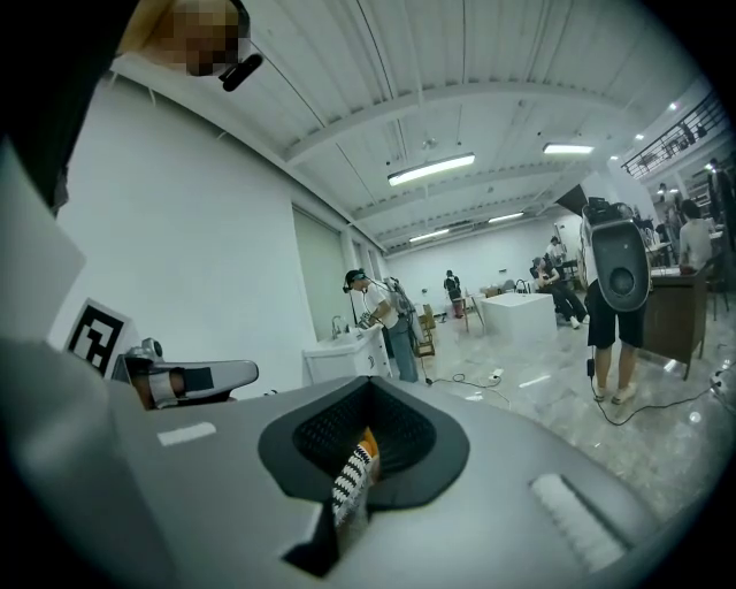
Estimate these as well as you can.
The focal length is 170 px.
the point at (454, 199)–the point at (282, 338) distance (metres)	3.91
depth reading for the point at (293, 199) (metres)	1.84
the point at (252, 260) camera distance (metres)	1.13
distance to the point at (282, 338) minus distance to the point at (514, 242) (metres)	-2.52
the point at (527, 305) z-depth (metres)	1.85
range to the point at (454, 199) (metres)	3.21
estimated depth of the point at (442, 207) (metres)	3.53
